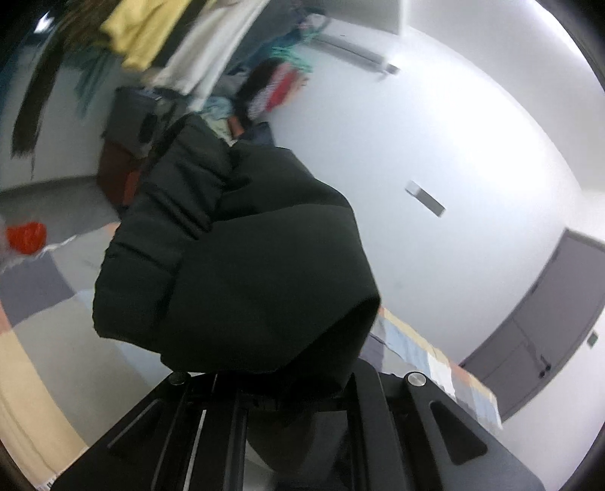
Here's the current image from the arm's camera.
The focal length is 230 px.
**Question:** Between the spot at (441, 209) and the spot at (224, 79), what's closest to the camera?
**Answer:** the spot at (224, 79)

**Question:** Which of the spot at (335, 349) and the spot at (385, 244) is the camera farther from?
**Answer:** the spot at (385, 244)

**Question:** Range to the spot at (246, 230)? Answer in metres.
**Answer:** roughly 0.08 m

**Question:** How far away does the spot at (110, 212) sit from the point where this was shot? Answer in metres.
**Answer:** roughly 1.21 m

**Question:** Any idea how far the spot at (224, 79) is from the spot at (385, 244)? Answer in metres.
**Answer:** roughly 1.74 m

